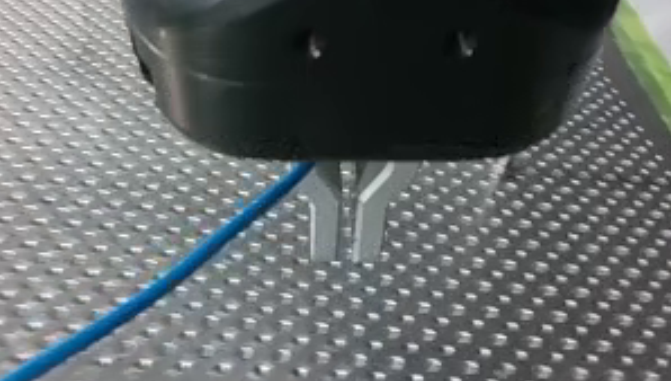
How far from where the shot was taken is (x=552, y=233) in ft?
1.513

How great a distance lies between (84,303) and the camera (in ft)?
1.189

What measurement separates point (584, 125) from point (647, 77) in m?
0.129

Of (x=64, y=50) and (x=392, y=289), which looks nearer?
(x=392, y=289)

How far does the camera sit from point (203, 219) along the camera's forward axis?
0.426 meters

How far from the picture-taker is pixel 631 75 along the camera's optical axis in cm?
65.9

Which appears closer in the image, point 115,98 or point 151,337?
point 151,337

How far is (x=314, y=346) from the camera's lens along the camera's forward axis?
36.1 cm

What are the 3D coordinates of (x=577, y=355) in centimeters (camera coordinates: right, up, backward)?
(13.2, -9.0, -38.2)

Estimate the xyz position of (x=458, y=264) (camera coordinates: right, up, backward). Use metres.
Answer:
(0.075, -0.046, -0.425)

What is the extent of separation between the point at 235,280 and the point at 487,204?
18.9 centimetres

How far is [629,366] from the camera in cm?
38.1

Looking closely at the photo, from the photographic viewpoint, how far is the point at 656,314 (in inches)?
16.36

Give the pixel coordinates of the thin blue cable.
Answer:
(91,330)

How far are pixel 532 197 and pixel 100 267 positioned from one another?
0.295 meters

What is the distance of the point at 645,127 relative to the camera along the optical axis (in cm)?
58.8

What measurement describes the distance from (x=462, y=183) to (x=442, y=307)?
12.4 cm
